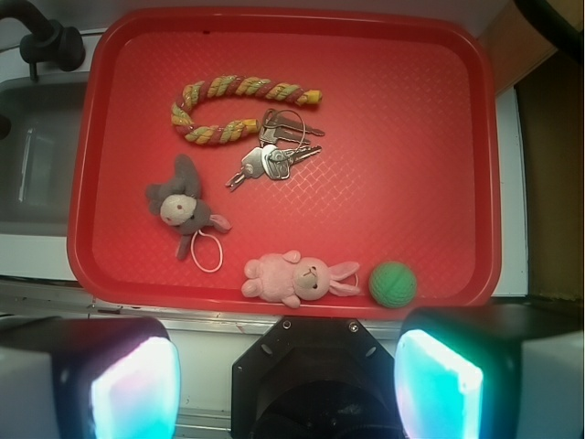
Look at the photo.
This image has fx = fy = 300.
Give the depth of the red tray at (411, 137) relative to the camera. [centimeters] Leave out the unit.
30.1
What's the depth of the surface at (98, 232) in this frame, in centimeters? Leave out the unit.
29.2
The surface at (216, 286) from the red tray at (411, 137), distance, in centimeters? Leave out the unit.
24.4
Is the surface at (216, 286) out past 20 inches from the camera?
no
